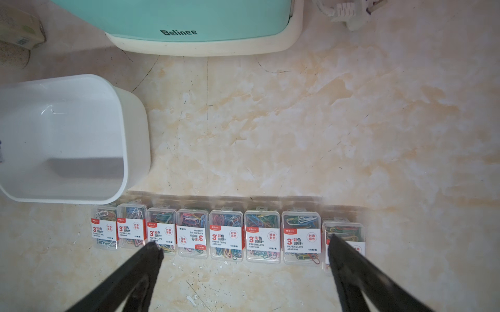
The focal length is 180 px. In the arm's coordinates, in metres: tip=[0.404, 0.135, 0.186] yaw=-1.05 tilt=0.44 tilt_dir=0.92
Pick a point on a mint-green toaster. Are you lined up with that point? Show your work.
Mint-green toaster: pixel (189, 16)
Where the gripper would land: (266, 180)
Offset right in the image ≈ -0.076 m
Offset up in the image ≈ 0.174 m
Image right, in the arm's axes = (cos(yaw), sin(yaw)) = (cos(-1.05), sin(-1.05)) = (0.498, -0.867)
Image up, in the arm's axes = (-sin(yaw), cos(yaw)) = (0.867, 0.498)
Move = offset right · image right + offset up · image up = -0.076 · (0.498, -0.867) + 0.174 · (0.867, 0.498) = (0.113, 0.153) m
New position = tip + move = (0.404, 0.135) + (0.113, 0.153) = (0.517, 0.288) m
Length of the move = √(0.113² + 0.153²) = 0.190 m
Lined up (within 0.02 m)? 0.190 ≥ 0.02, so no
